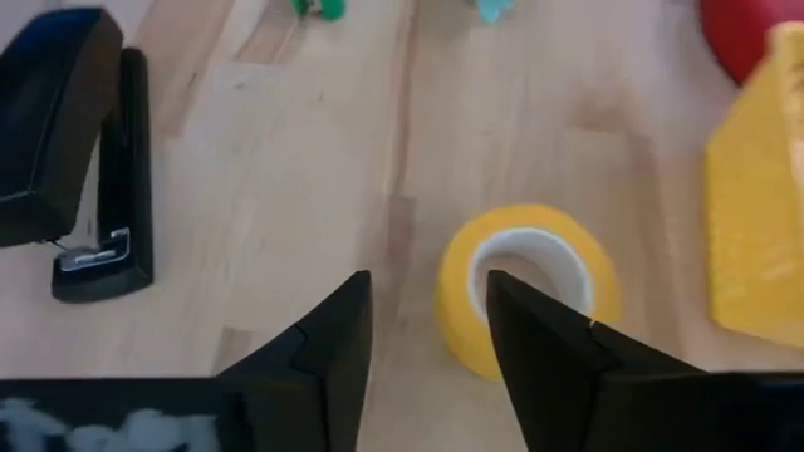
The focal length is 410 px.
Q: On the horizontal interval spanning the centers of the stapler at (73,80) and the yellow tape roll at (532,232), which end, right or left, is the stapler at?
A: Left
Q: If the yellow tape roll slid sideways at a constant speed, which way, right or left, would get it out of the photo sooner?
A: Right
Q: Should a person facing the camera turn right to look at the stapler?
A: Yes
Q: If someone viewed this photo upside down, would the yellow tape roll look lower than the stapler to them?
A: No
